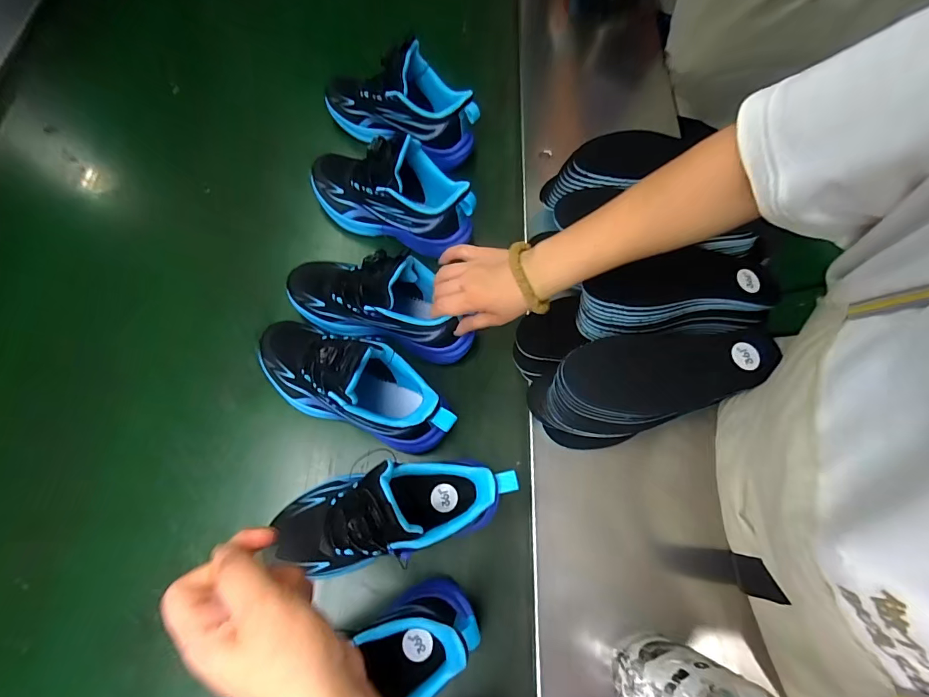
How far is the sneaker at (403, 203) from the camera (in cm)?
52.5
